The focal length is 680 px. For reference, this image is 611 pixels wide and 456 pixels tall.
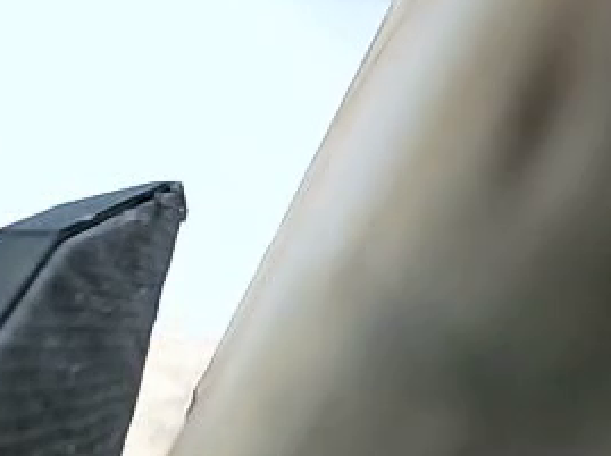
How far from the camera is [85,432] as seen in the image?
78mm

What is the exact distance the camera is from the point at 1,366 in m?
0.072

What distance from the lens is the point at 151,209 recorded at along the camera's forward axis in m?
0.089

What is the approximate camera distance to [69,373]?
0.076 meters

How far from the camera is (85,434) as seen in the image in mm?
78

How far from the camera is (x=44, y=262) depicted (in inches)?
2.86

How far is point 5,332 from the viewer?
0.072 m

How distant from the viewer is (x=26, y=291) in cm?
7.2

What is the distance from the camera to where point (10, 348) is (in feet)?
0.237
